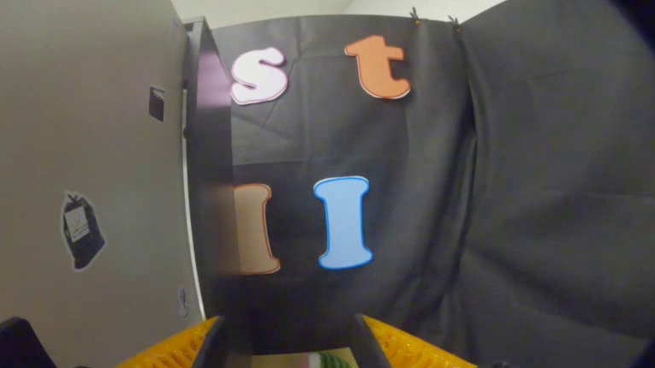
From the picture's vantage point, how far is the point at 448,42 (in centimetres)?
87.1

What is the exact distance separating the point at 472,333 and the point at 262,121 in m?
1.060

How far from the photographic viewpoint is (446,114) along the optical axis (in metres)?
0.838

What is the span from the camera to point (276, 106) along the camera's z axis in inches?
33.00

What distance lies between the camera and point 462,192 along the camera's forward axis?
0.842 metres

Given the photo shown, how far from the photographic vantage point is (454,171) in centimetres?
83.7

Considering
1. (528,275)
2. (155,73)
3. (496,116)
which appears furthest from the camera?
(496,116)

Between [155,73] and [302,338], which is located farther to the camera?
[302,338]

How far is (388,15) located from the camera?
89.4cm

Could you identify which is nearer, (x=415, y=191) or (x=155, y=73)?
(x=155, y=73)

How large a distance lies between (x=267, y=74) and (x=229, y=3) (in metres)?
2.138

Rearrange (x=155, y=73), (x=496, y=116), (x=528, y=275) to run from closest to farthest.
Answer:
(x=155, y=73)
(x=528, y=275)
(x=496, y=116)

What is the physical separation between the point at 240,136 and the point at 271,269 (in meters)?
0.485

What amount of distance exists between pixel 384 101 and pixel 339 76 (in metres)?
0.168

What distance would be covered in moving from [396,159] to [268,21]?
74.1cm

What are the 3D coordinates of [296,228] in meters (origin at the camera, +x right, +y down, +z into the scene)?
(-0.092, 0.156, 0.836)

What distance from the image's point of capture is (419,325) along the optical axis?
0.878 metres

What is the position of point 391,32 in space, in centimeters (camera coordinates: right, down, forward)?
(25.2, -64.6, 87.7)

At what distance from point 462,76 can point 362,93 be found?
390mm

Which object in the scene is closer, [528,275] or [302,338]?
[528,275]

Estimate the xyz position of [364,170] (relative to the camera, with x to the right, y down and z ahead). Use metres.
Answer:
(0.112, -0.047, 0.845)

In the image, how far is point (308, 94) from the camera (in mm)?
844

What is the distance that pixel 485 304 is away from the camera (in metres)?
0.709
